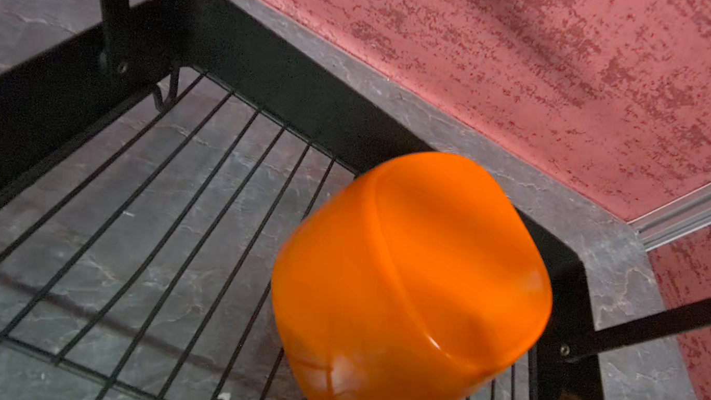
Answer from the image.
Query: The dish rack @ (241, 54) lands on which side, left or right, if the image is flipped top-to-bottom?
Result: left
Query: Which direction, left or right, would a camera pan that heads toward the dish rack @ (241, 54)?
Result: left
